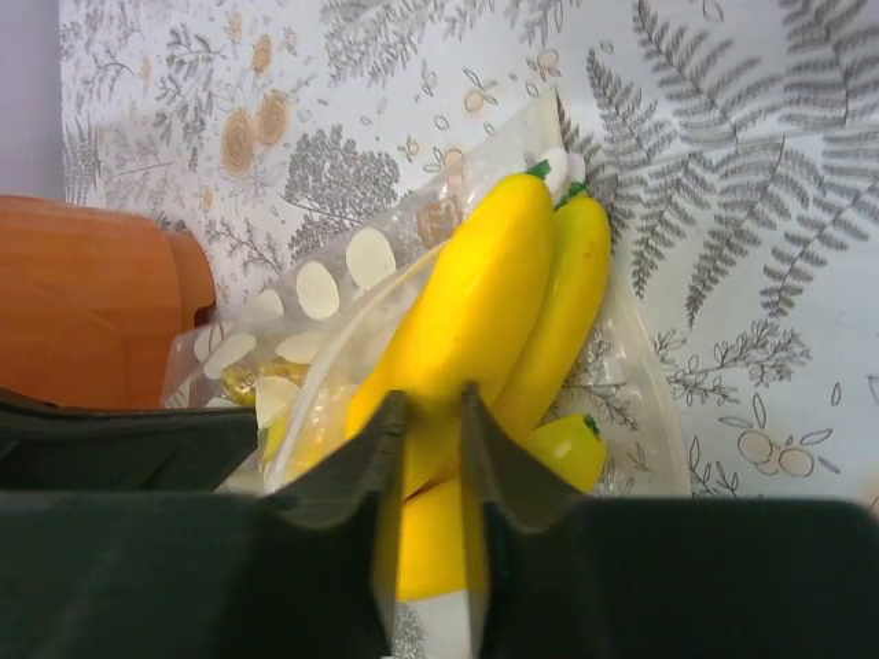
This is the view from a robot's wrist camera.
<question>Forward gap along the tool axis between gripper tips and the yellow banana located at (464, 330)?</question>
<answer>14 mm</answer>
